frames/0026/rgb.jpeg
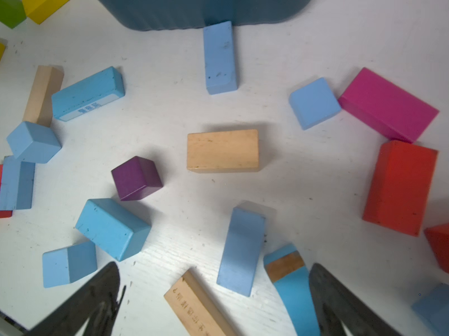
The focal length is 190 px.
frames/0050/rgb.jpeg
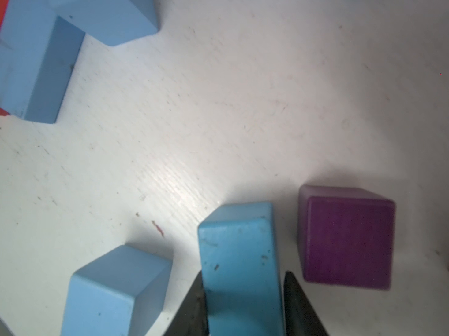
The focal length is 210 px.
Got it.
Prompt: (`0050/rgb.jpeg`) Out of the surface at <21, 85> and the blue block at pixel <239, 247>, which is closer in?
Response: The blue block at pixel <239, 247>

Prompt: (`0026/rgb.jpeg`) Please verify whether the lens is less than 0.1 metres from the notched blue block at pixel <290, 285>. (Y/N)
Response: N

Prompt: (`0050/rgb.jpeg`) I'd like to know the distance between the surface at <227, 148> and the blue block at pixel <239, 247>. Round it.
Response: 0.05 metres

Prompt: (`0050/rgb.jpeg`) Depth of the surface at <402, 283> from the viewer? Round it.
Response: 0.09 metres

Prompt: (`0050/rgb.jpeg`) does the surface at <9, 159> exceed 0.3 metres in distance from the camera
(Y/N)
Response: N

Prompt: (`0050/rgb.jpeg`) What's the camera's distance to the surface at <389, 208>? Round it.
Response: 0.06 metres

